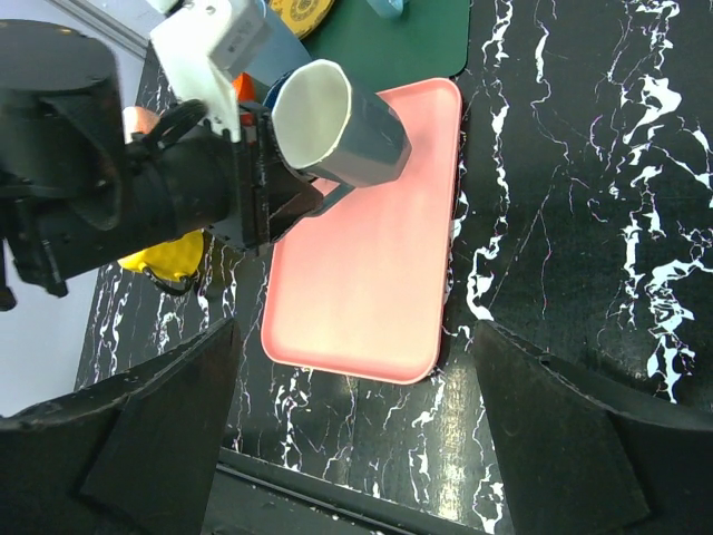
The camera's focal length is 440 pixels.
From the fingertips, the distance to the pink tray at (368, 280) comes to 30.1 centimeters.
The gap between the jaw tips and the mug at (335, 124) is about 24.3 centimeters.
